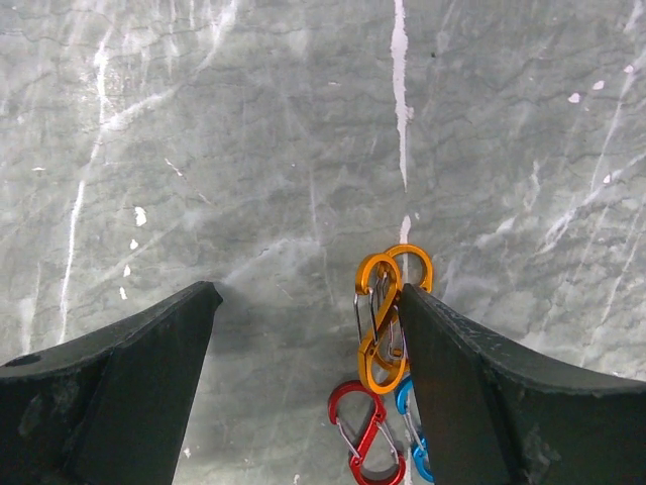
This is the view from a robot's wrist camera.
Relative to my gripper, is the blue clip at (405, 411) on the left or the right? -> right
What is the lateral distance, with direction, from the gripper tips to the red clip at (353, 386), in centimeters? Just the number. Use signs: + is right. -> 1.2
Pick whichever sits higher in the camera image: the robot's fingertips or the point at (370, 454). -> the robot's fingertips
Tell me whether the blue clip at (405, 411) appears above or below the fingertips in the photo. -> below
